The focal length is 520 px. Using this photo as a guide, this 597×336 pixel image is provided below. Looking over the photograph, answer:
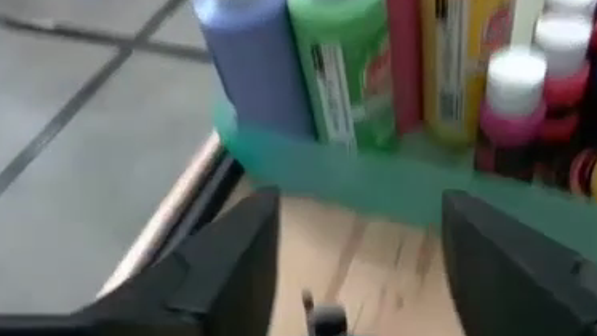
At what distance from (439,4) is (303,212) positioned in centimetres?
15.4

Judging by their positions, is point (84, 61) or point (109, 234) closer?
point (109, 234)

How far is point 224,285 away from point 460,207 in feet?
0.162

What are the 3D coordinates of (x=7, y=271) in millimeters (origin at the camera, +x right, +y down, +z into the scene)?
(-776, 273, 1426)

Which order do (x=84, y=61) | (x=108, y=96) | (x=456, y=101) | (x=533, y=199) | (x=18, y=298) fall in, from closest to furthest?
(x=533, y=199), (x=456, y=101), (x=18, y=298), (x=108, y=96), (x=84, y=61)

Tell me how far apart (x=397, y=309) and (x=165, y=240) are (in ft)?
0.484

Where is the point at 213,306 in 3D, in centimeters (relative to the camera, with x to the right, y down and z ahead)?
(-1.0, 1.6, 6.4)

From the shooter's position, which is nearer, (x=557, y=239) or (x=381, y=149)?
(x=557, y=239)

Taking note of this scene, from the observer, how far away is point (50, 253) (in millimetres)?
1435

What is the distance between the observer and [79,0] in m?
2.309

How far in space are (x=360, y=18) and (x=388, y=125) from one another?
3.25 inches

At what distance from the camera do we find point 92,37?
6.865 ft

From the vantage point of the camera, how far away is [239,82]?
0.278 metres

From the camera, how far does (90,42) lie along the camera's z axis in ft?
6.787

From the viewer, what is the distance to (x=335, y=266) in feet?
1.018

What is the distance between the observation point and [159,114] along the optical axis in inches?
67.11

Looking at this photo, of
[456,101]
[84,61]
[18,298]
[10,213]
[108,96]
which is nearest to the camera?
[456,101]

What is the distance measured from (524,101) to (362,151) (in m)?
0.096

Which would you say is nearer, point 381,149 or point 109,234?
point 381,149

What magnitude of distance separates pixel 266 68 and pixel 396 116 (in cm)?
10.3

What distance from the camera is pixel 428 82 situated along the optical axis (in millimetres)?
318

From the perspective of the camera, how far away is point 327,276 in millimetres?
307

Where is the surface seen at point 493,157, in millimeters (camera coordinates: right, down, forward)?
(105, -6, 275)
